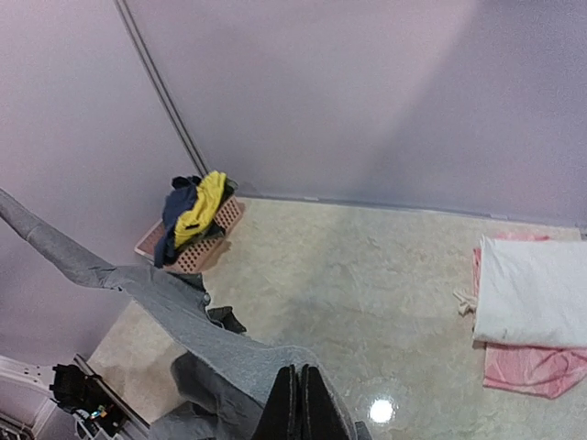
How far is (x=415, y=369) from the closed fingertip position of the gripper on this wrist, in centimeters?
47.4

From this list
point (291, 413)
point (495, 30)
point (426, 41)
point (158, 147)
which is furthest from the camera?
point (158, 147)

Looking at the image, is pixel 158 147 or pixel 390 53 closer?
pixel 390 53

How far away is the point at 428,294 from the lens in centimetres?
56.7

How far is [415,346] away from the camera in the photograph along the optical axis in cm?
49.8

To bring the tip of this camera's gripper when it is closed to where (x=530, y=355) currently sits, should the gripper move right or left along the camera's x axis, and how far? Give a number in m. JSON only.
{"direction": "right", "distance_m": 0.394}

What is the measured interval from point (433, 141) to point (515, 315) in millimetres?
393

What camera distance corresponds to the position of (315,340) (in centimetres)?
57.4

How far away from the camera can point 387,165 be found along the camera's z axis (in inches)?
28.48

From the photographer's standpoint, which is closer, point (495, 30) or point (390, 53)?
point (495, 30)

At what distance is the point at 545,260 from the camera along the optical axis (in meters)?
0.47

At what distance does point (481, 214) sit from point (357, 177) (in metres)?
0.33

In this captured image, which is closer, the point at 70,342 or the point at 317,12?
the point at 317,12

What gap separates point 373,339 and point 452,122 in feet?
1.50

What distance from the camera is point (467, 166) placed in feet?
2.02

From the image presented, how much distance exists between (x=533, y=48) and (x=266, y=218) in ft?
2.57

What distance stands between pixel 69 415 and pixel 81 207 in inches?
21.86

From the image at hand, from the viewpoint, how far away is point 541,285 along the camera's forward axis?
444 mm

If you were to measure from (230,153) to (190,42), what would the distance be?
36.6 cm

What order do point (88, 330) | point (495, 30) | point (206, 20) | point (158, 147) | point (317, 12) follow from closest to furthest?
point (495, 30), point (317, 12), point (206, 20), point (88, 330), point (158, 147)

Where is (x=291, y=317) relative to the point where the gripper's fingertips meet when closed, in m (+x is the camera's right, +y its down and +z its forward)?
(-0.009, 0.152, 0.536)

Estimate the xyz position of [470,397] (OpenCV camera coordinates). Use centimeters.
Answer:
(28.3, 28.9, 39.5)

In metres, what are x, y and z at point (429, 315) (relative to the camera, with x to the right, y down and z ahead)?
(0.252, 0.181, 0.532)

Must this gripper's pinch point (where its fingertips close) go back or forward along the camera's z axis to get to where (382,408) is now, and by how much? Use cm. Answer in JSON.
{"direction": "forward", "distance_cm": 34.3}

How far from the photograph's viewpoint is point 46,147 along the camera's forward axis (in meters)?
0.59

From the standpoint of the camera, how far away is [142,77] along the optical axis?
2.646 ft

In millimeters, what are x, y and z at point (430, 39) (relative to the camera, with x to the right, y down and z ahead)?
(249, -329, 473)
